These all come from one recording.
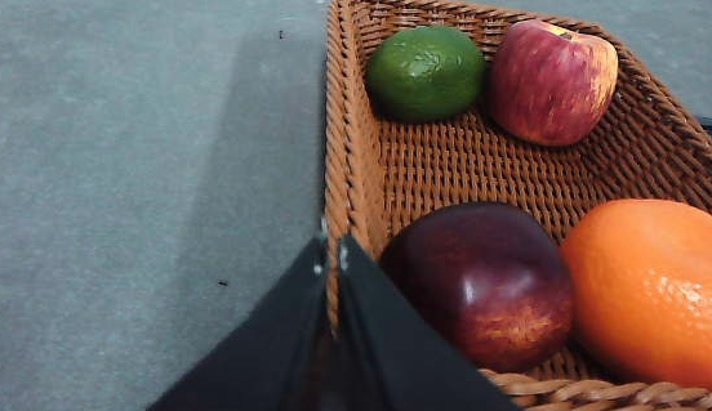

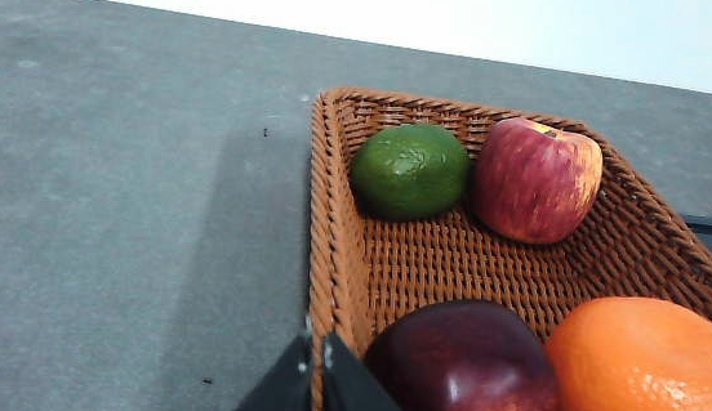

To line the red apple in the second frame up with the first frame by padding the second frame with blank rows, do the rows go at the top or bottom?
bottom
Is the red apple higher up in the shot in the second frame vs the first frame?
no
